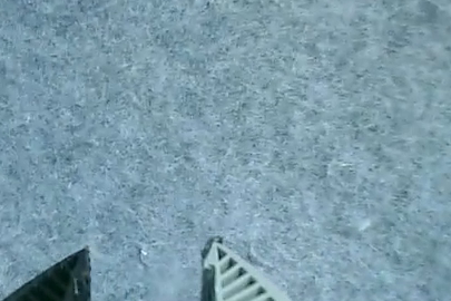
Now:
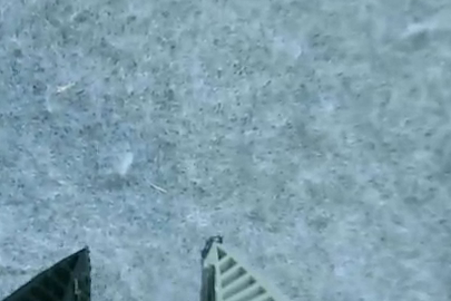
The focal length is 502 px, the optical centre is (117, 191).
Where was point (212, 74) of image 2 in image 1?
[436, 191]
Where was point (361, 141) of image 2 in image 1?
out of view
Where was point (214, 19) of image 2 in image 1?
out of view
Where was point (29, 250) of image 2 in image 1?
[270, 252]
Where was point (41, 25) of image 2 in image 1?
[346, 122]
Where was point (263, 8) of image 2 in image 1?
out of view
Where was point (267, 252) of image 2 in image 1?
out of view
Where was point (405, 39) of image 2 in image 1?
out of view
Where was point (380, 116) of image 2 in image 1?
out of view
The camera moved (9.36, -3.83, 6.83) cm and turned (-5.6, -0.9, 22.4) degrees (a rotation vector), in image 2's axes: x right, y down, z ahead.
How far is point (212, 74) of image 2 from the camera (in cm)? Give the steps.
In image 1: (436, 191)
Lens distortion: small
With the camera's turn undone = (436, 191) rotated by (5.6, 0.9, -22.4) degrees = (418, 16)
Parallax in x = 418 - 212 = 206 px
Pixels from centre = 418 - 117 = 301 px
Depth = (focal length × move right - pixels from centre × move ahead) / parallax = (502 × 9.36 - 301 × 6.83) / 206 = (4698.72 - 2055.83) / 206 = 2642.89 / 206 = 12.8 cm
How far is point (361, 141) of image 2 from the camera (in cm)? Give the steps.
In image 1: out of view, so can't triangulate
Depth ≈ 13.2 cm
